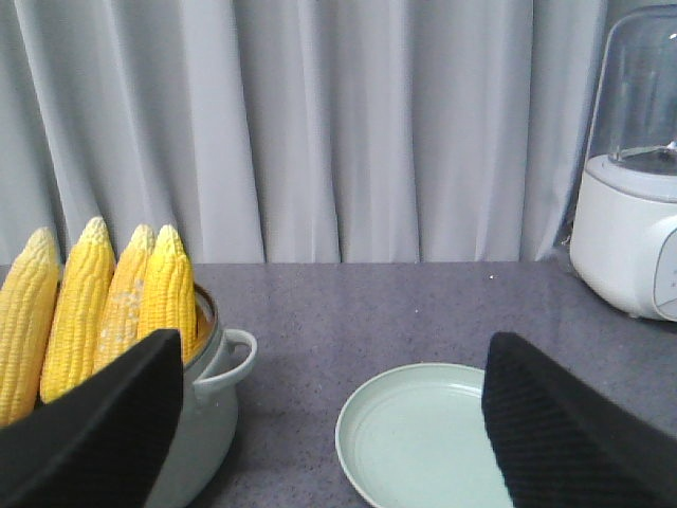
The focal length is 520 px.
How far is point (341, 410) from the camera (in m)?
0.545
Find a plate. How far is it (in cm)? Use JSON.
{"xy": [413, 439], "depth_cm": 49.4}
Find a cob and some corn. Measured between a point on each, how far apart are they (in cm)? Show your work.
Cob: at (119, 338), depth: about 46.2 cm
Corn: at (69, 359), depth: about 46.5 cm
Offset across the image: about 4.8 cm
Depth offset = 46.5 - 46.2 = 0.3 cm
Total distance = sqrt(offset across the image^2 + depth offset^2) = sqrt(4.8^2 + 0.3^2) = 4.8 cm
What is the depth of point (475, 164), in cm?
79.8
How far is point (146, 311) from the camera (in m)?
0.455
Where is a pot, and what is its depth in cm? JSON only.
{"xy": [207, 420], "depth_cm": 42.7}
